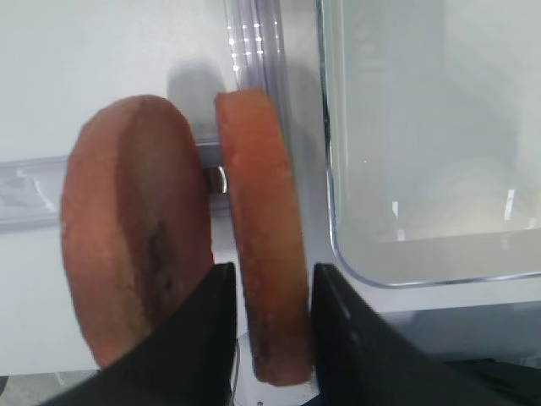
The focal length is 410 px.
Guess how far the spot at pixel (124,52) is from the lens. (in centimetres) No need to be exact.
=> Estimated at 17 cm.
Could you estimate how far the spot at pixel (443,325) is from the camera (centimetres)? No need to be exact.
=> Somewhere near 49 cm.
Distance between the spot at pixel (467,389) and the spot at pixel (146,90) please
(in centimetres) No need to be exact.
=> Looks like 16 cm.
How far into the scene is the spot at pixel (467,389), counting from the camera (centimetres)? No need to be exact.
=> 6 cm.
